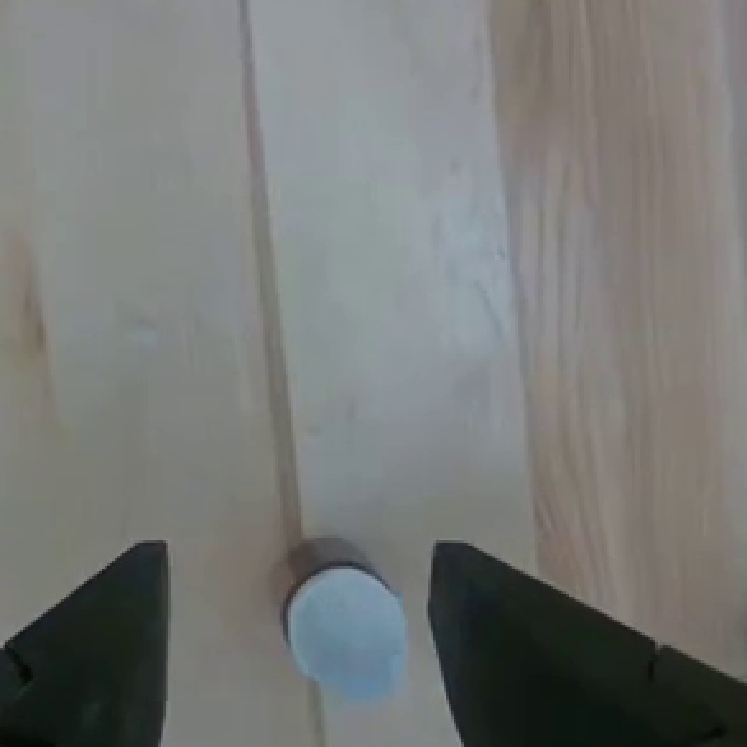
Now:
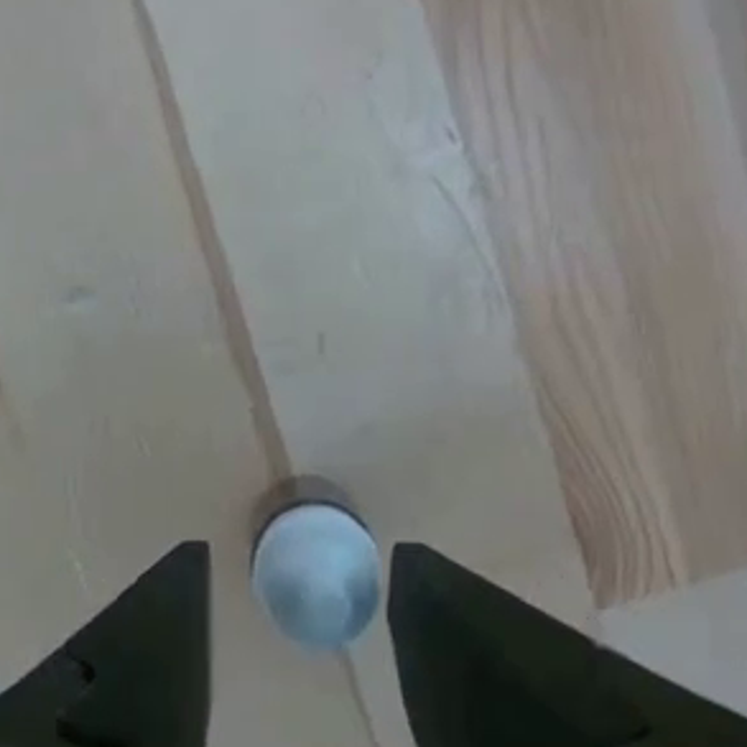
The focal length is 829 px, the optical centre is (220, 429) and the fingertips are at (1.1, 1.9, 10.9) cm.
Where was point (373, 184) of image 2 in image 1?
[425, 281]
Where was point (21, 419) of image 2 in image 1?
[64, 430]
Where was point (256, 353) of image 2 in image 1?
[291, 409]
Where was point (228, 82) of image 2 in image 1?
[314, 162]
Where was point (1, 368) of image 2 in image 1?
[54, 378]
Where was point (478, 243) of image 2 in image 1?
[507, 352]
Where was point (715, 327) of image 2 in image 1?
[698, 465]
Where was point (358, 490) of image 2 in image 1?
[372, 555]
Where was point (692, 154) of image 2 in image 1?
[705, 310]
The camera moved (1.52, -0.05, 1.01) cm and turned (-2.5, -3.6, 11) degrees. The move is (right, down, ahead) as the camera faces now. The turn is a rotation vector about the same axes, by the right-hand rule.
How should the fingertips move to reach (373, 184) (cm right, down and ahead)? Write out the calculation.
In image 1: (425, 281)
Lens distortion: small
With the camera's turn undone = (425, 281) rotated by (2.5, 3.6, -11) degrees = (447, 198)
Disparity in x = 447 - 373 = 74 px
Pixels from centre = 447 - 220 = 227 px
Depth = (focal length · move right - pixels from centre · move ahead) / disparity = (829 · 1.52 - 227 · 1.01) / 74 = (1260.08 - 229.27) / 74 = 1030.81 / 74 = 13.9 cm
Right of the camera = (x - centre x) · depth / focal length = (373 - 220) · 13.9 / 829 = 2.6 cm
Down from the camera = (y - centre y) · depth / focal length = (184 - 429) · 13.9 / 829 = -4.1 cm
Offset = (right, down, depth) - fingertips = (2.6, -4.1, 13.9) - (1.1, 1.9, 10.9) = (1.5, -6.0, 3.0) cm
Between the fingers? no
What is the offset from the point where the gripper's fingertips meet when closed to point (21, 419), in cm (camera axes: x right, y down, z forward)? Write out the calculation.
In image 1: (64, 430)
Lens distortion: small
With the camera's turn undone = (64, 430) rotated by (2.5, 3.6, -11) degrees = (117, 419)
Disparity in x = 117 - 21 = 96 px
Pixels from centre = 117 - 220 = -103 px
Depth = (focal length · move right - pixels from centre · move ahead) / disparity = (829 · 1.52 - (-103) · 1.01) / 96 = (1260.08 - (-104.03)) / 96 = 1364.11 / 96 = 14.2 cm
Right of the camera = (x - centre x) · depth / focal length = (21 - 220) · 14.2 / 829 = -3.4 cm
Down from the camera = (y - centre y) · depth / focal length = (419 - 429) · 14.2 / 829 = -0.2 cm
Offset = (right, down, depth) - fingertips = (-3.4, -0.2, 14.2) - (1.1, 1.9, 10.9) = (-4.5, -2.1, 3.3) cm
Between the fingers? no
